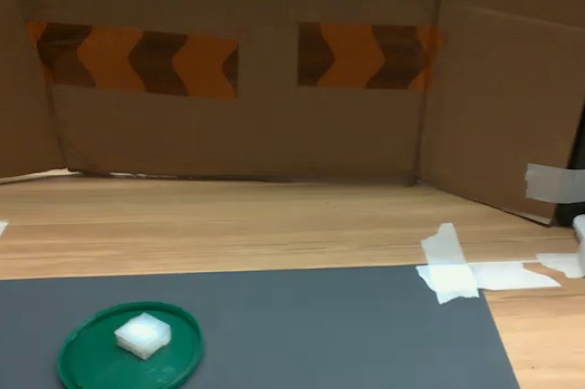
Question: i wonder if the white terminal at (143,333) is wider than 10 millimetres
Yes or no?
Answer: Yes.

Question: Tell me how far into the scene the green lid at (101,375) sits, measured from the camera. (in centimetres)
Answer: Somewhere near 42.1 centimetres.

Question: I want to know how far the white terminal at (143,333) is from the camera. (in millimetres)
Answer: About 436 millimetres.

